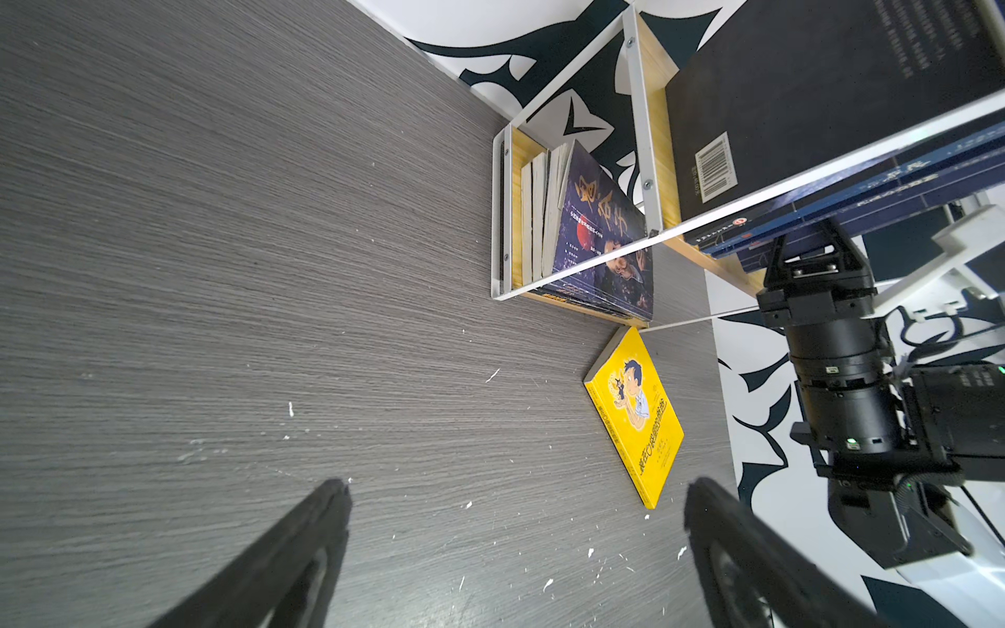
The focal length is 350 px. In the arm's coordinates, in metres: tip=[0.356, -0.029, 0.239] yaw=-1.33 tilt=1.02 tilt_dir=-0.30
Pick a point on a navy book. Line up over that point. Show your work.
Navy book: at (811, 79)
Where the gripper would land: (310, 464)
Gap right in the picture ≈ 0.168 m
Gap up in the picture ≈ 0.204 m
Picture right, in the arm's axes = (cos(yaw), sin(yaw)) = (cos(-1.33), sin(-1.33)) = (0.238, -0.971)
Picture up, in the arm's axes = (-sin(yaw), cos(yaw)) = (0.971, 0.238)
Move = gap right × picture right + gap up × picture up = 0.168 × (0.238, -0.971) + 0.204 × (0.971, 0.238) = (0.238, -0.115) m
Goal = tip + move = (0.356, -0.029) + (0.238, -0.115) = (0.594, -0.144) m
Length of the move = √(0.238² + (-0.115)²) = 0.264 m
Lined up before the move (within 0.02 m)? 0.264 ≥ 0.02, so no
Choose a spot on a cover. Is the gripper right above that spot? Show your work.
Cover: at (602, 223)
Where the gripper would land: (310, 464)
Gap right in the picture ≈ 0.258 m
Gap up in the picture ≈ 0.246 m
Picture right, in the arm's axes = (cos(yaw), sin(yaw)) = (cos(-1.33), sin(-1.33)) = (0.238, -0.971)
Picture up, in the arm's axes = (-sin(yaw), cos(yaw)) = (0.971, 0.238)
Move = gap right × picture right + gap up × picture up = 0.258 × (0.238, -0.971) + 0.246 × (0.971, 0.238) = (0.300, -0.192) m
Goal = tip + move = (0.356, -0.029) + (0.300, -0.192) = (0.656, -0.221) m
Length of the move = √(0.300² + (-0.192)²) = 0.356 m
Lined up (within 0.02 m)? 0.356 ≥ 0.02, so no
